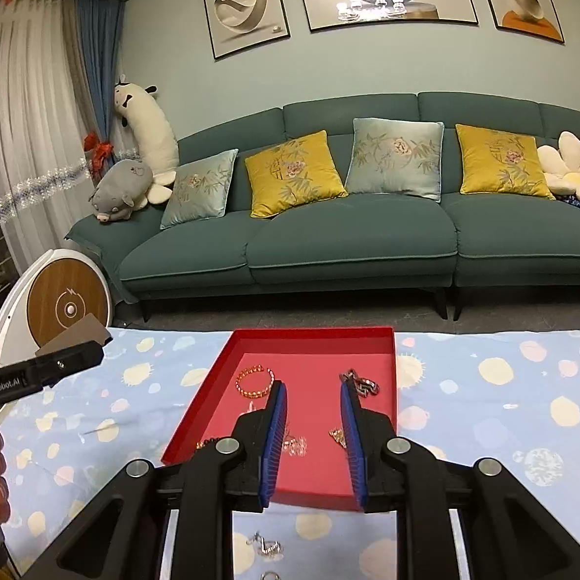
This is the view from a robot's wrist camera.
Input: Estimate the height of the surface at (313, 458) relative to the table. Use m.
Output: Its height is 0.000 m.
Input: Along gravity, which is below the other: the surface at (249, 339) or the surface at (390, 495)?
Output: It's the surface at (249, 339).
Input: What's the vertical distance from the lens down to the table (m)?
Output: It's 0.299 m up.
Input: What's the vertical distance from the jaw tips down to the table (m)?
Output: The tips are 0.199 m up.
